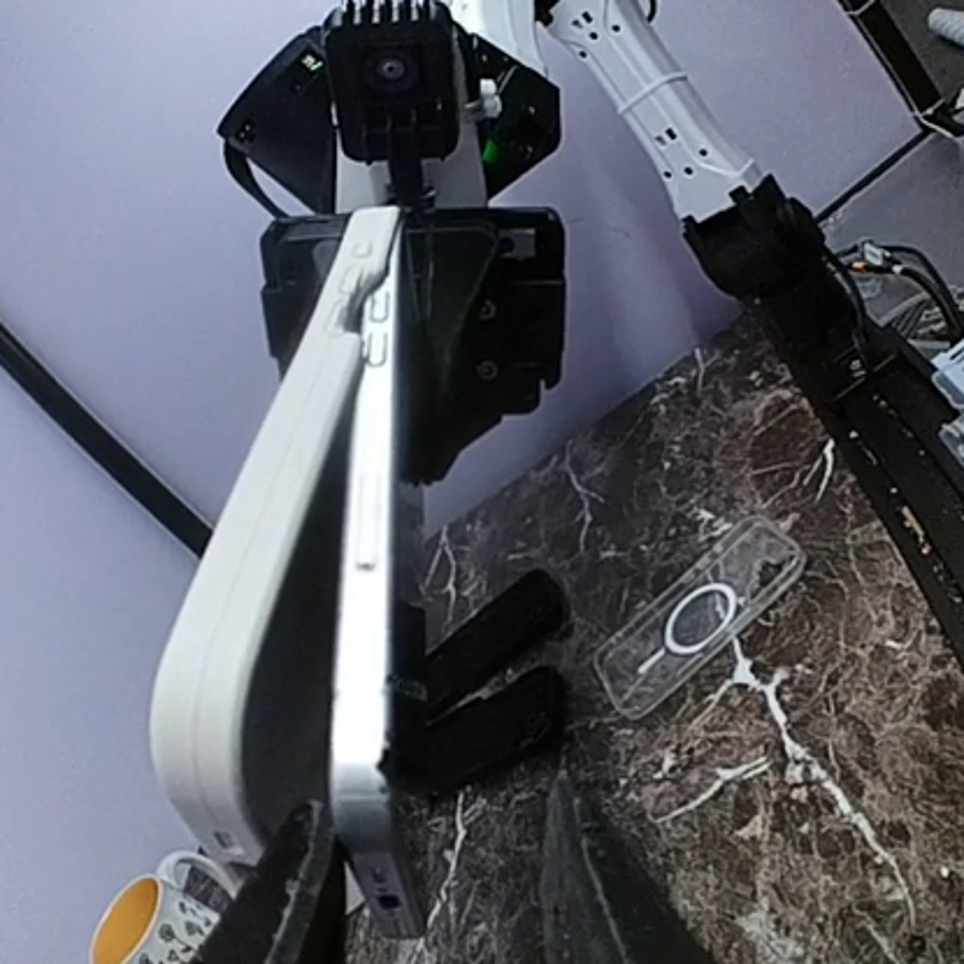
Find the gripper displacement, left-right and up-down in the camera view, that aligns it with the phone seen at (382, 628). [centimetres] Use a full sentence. To aim the arm at the phone seen at (382, 628), jog it 0.8cm to the left and 2.3cm up.
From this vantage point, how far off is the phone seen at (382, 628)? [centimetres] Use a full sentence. Seen from the camera, the phone seen at (382, 628) lies at a depth of 9.6cm.
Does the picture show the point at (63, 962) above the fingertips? No.
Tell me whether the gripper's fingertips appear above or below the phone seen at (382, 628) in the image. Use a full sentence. The gripper's fingertips appear below the phone seen at (382, 628) in the image.
